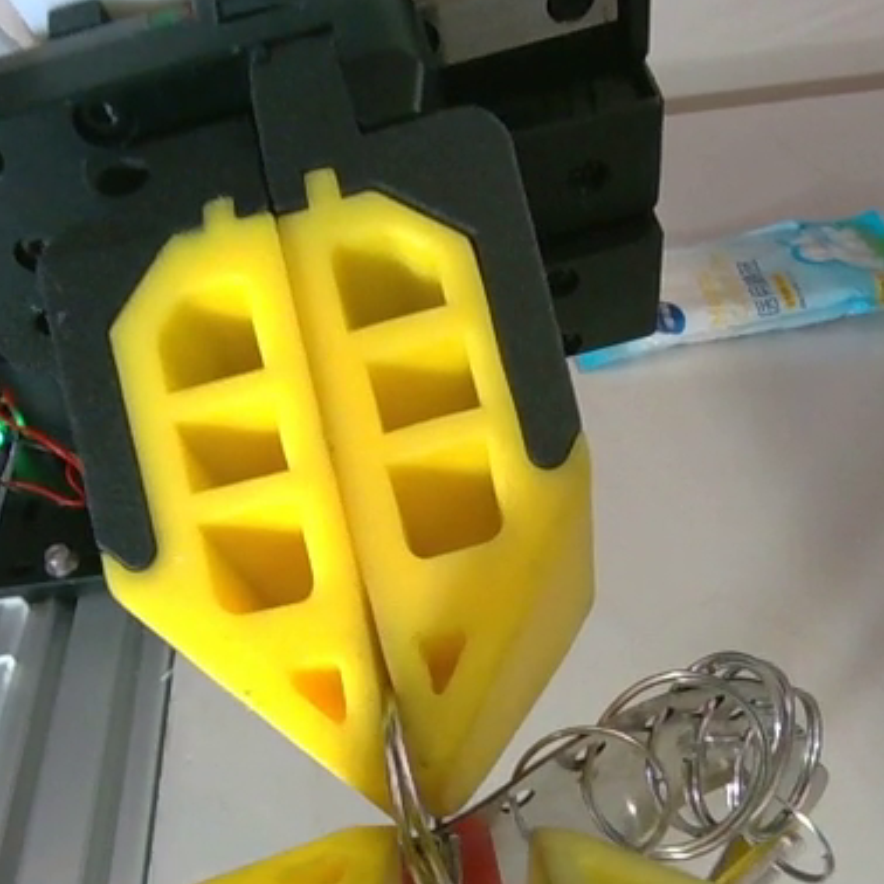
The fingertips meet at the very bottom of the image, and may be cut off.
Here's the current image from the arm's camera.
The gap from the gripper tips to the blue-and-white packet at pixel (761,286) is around 41 cm.
